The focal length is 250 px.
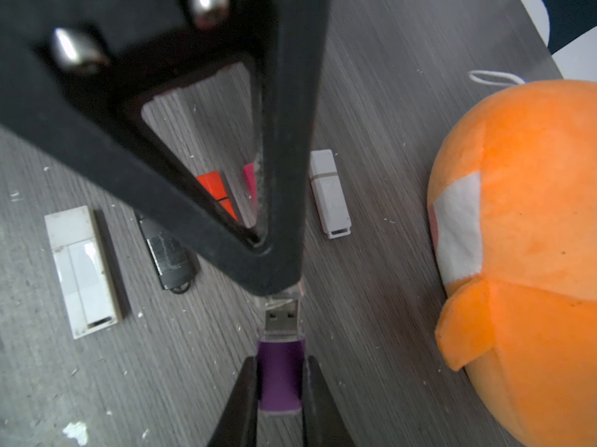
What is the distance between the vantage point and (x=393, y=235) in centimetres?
18.2

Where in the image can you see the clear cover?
(284, 297)

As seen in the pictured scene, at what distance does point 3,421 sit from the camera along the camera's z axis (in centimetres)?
9.6

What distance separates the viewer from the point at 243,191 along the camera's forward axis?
6.00 inches

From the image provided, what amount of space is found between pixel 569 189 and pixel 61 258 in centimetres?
22.6

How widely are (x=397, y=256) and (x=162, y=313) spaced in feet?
0.492

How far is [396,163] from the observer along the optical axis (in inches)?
7.79

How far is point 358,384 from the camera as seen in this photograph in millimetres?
149

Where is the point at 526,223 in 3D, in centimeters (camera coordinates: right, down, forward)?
(10.4, 0.0, 12.2)

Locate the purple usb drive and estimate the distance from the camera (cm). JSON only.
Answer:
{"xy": [281, 383], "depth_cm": 8.8}

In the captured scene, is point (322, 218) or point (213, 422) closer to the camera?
point (213, 422)

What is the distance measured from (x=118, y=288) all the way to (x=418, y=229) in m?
0.193

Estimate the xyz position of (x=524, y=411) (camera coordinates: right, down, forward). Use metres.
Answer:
(0.114, 0.089, 0.134)

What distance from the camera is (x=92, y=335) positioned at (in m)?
0.112

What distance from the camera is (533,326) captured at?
0.427 ft

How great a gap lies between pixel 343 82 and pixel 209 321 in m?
0.185

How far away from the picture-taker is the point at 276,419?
0.130m

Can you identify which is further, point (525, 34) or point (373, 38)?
point (525, 34)

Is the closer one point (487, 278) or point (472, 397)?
point (487, 278)
